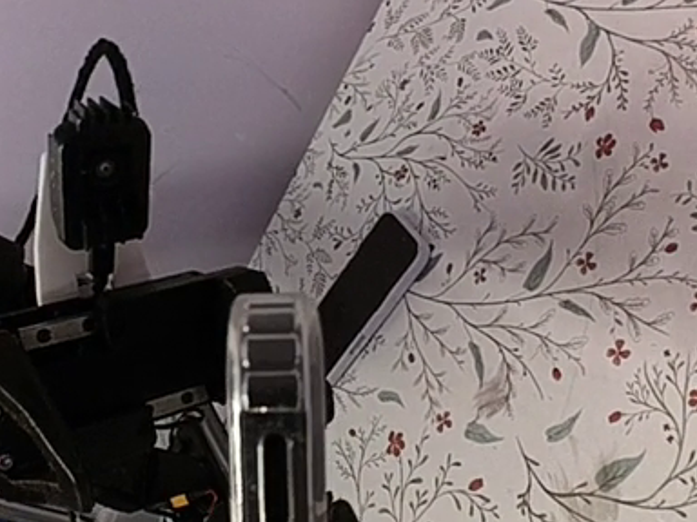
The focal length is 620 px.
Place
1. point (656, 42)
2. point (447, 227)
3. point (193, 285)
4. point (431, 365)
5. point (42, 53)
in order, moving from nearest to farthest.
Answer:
point (193, 285), point (656, 42), point (431, 365), point (447, 227), point (42, 53)

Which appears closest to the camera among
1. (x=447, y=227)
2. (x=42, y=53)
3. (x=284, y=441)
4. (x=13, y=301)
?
(x=284, y=441)

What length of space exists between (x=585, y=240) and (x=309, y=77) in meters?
0.48

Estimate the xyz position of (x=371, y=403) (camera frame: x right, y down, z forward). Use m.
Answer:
(0.018, 0.109, 0.469)

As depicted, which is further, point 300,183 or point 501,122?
point 300,183

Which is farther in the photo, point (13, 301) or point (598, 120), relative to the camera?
point (598, 120)

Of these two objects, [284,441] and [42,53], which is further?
[42,53]

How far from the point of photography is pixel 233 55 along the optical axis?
69.9 cm

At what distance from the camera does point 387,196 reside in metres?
0.55

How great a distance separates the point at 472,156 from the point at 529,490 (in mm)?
258

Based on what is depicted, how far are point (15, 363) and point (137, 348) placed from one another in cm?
6.1

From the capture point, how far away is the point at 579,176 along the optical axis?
385 mm

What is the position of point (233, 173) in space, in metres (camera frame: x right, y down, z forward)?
(-0.141, -0.108, 0.746)

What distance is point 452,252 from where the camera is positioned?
1.506 ft

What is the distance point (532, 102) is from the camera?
44.3 cm

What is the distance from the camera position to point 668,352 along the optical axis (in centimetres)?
29.8

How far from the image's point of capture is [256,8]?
69.3 cm

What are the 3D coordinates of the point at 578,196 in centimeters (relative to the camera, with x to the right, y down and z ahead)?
(14.9, -3.9, 38.2)

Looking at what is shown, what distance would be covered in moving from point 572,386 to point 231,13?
0.57 m

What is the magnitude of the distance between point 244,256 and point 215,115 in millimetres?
186

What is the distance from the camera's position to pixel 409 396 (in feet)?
1.45

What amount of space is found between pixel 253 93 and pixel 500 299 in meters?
0.45

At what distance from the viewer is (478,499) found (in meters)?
0.36
